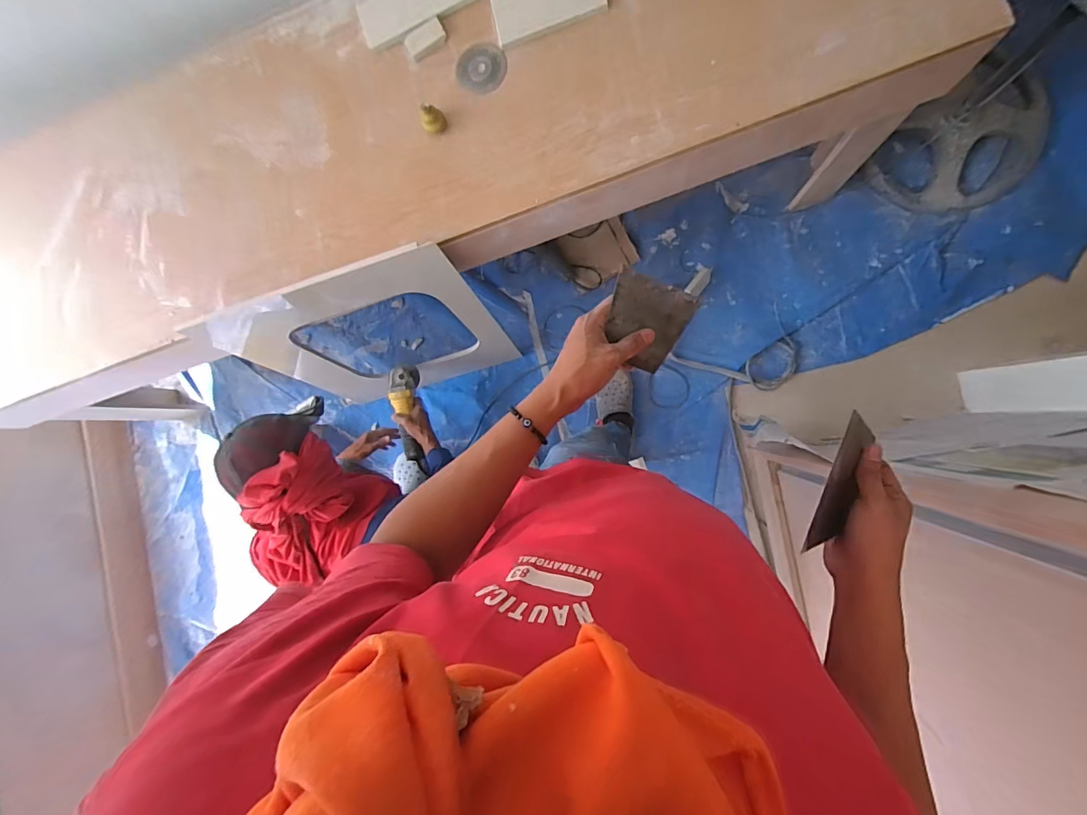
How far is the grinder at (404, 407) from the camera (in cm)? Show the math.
Opposite edges: (412, 366), (421, 470)
Real span ≈ 30.9 cm
Span in the image = √((421 - 412)² + (470 - 366)²) = 104 px
Focal length ≈ 460 px
Depth = focal length · real span / span in the image = 460 · 30.9 / 104 = 136.7 cm
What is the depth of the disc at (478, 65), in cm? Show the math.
Opposite edges: (455, 68), (507, 68)
Real span ≈ 10.4 cm
Span in the image = 507 - 455 = 52 px
Depth = focal length · real span / span in the image = 460 · 10.4 / 52 = 92.0 cm
